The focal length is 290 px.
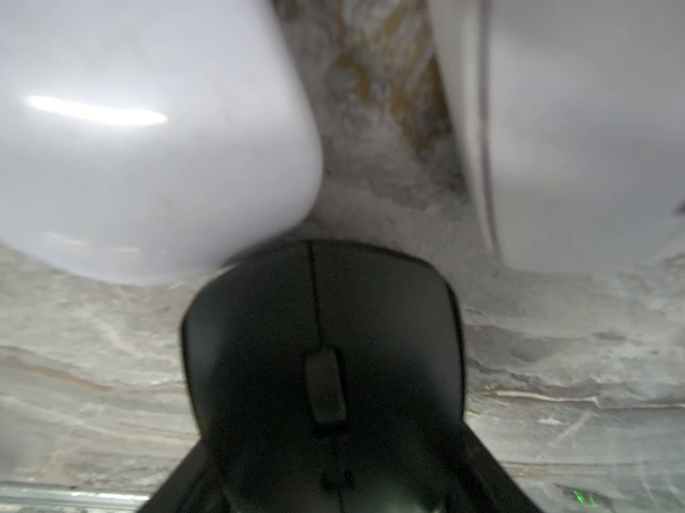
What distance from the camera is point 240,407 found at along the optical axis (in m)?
0.061

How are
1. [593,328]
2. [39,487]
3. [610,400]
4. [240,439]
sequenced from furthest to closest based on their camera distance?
[39,487]
[610,400]
[593,328]
[240,439]

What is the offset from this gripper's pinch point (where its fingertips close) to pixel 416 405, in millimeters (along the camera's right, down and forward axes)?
(16, -19, -33)

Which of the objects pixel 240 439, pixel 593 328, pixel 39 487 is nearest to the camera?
pixel 240 439

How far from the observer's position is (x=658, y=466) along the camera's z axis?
13.3cm

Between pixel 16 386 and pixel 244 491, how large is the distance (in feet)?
0.304

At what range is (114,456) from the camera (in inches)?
4.77

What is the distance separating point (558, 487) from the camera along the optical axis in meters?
0.145

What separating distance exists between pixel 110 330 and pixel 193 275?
4.1 centimetres

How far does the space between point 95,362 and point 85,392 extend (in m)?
0.018

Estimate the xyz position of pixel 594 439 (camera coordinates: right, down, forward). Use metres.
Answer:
(0.103, 0.070, 0.120)

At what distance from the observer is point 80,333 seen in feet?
0.268

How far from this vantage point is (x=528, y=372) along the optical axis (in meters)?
0.095

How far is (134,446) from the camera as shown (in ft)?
0.385

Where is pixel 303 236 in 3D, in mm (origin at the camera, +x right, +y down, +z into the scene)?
(-9, -4, 66)

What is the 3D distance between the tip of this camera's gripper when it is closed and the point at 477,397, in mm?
48

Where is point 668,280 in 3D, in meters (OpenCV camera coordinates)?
(0.084, 0.006, 0.075)

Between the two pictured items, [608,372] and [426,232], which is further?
[608,372]

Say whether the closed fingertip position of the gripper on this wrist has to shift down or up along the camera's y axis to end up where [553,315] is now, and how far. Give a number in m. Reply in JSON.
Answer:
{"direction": "up", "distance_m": 0.033}

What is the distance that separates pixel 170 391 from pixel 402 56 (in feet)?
0.368

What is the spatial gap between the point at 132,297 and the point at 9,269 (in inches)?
1.10

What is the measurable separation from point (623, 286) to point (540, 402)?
5.0 centimetres

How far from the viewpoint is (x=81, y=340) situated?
8.3 centimetres

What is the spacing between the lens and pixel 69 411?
4.05 inches

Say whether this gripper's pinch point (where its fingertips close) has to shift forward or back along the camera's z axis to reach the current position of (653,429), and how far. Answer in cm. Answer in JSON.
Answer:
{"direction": "forward", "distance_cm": 1.9}

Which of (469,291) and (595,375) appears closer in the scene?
(469,291)

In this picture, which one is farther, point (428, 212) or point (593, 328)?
point (593, 328)
